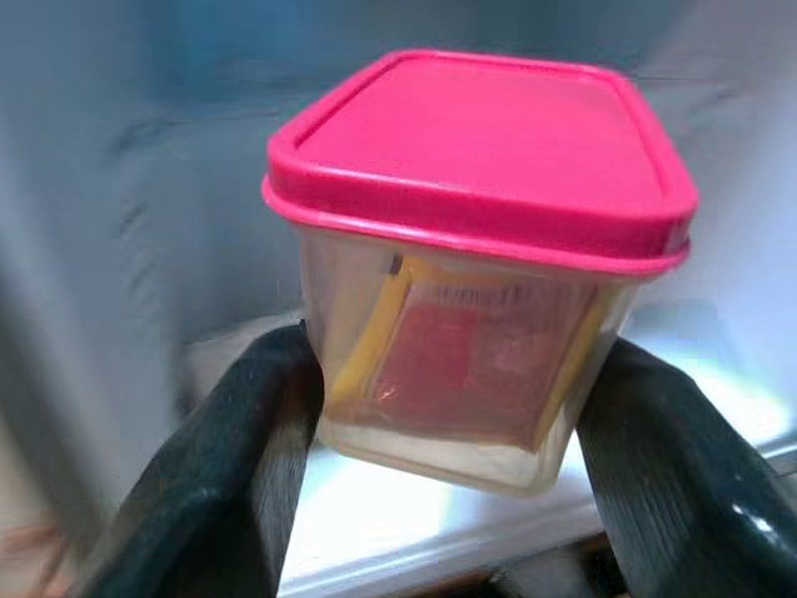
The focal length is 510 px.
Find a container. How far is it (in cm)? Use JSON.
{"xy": [482, 204], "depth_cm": 6.5}
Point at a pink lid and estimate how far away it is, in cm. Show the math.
Location: (527, 161)
Edges: (283, 125), (690, 182)
Span in the image = sqrt((690 - 283)**2 + (182 - 125)**2) = 411 px
Real span ~ 6.3 cm
Depth = focal length * real span / span in the image = 510 * 6.3 / 411 = 7.8 cm
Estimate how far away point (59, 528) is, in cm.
19.6
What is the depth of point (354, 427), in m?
0.109
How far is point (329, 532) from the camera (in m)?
0.272
